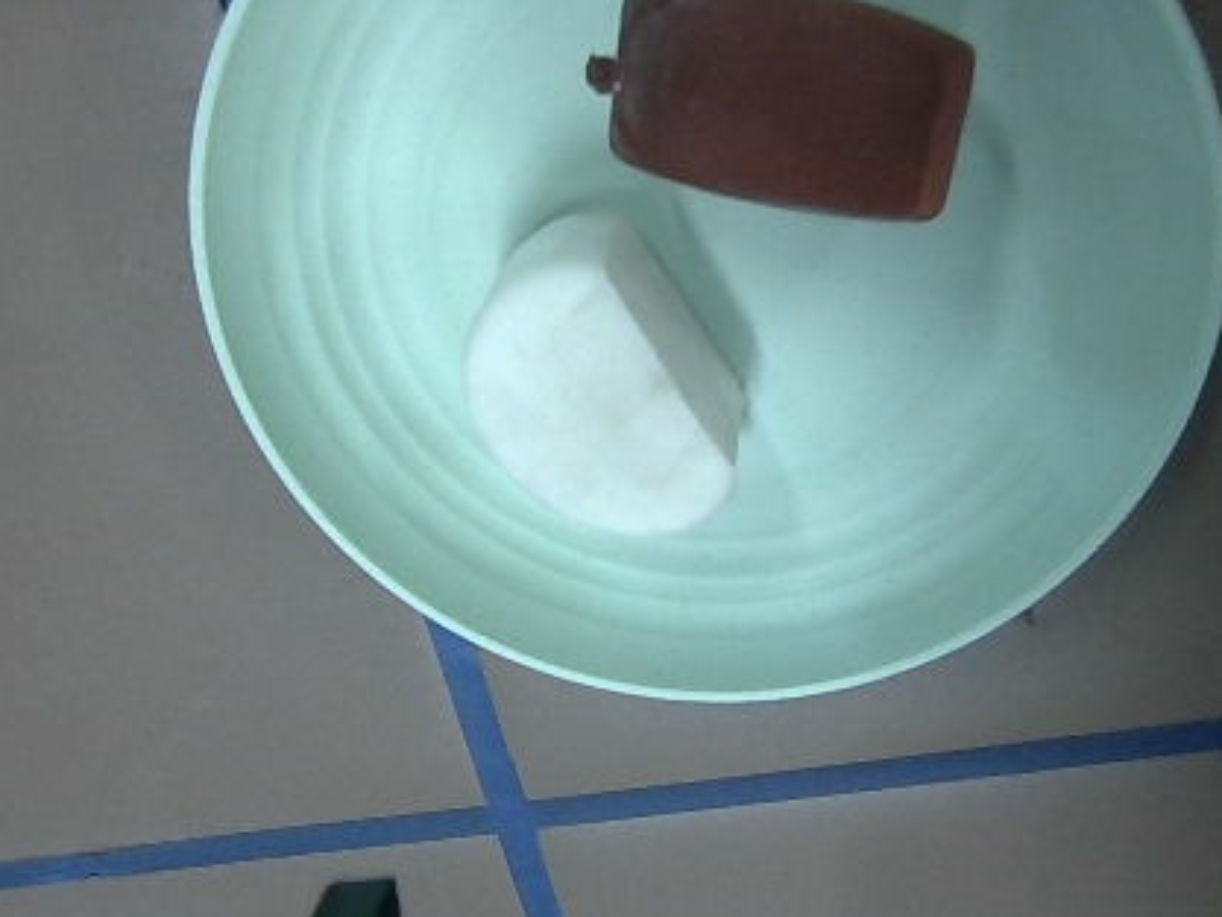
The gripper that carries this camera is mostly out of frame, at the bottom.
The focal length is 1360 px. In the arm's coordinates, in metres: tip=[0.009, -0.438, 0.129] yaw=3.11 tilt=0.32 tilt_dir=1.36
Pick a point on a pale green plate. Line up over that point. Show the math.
Pale green plate: at (977, 376)
Where the gripper would land: (802, 409)
Error right in the picture ~ 0.036 m
Error up in the picture ~ 0.009 m
Picture right, in the arm's axes = (cos(yaw), sin(yaw)) = (cos(3.11), sin(3.11)) = (-1.000, 0.032)
Picture up, in the arm's axes = (-sin(yaw), cos(yaw)) = (-0.032, -1.000)
Move = error right * picture right + error up * picture up = 0.036 * (-1.000, 0.032) + 0.009 * (-0.032, -1.000) = (-0.036, -0.008) m
Goal = tip + move = (0.009, -0.438) + (-0.036, -0.008) = (-0.027, -0.446) m
Length of the move = sqrt((-0.036)**2 + (-0.008)**2) = 0.037 m
Lined up before the move (within 0.02 m)? 0.037 >= 0.02, so no
